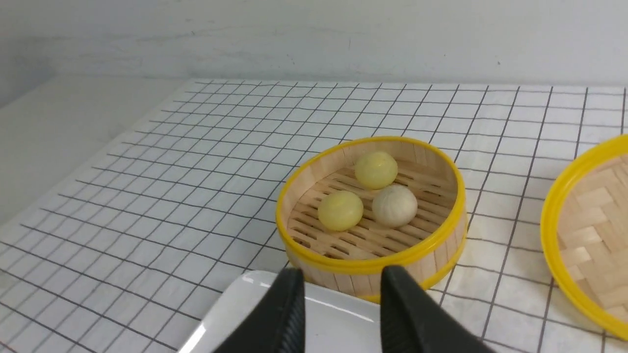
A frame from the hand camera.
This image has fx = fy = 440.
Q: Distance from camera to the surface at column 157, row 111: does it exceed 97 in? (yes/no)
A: no
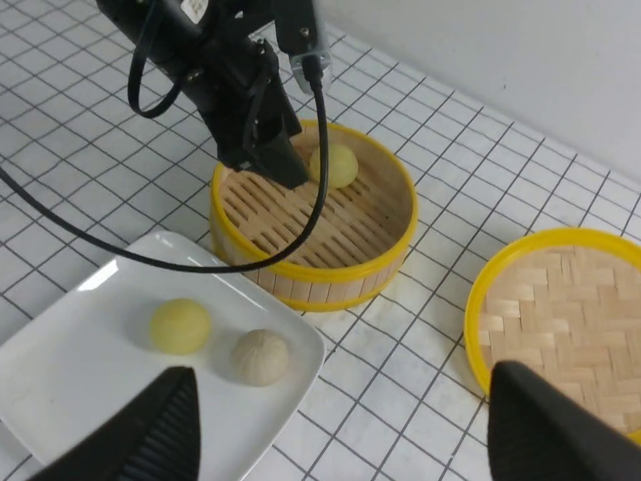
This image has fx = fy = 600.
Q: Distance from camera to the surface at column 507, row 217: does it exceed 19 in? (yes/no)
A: yes
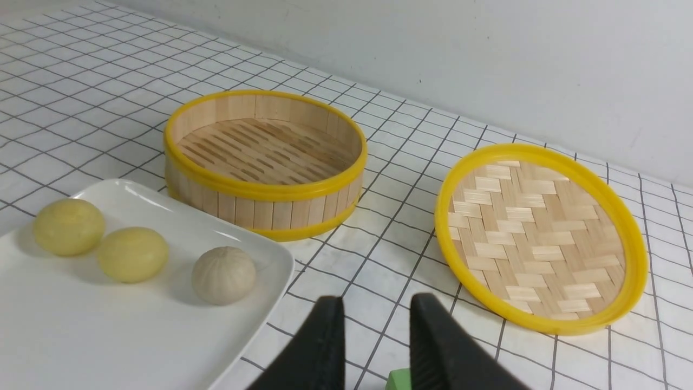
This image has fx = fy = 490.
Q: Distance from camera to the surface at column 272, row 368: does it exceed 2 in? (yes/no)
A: yes
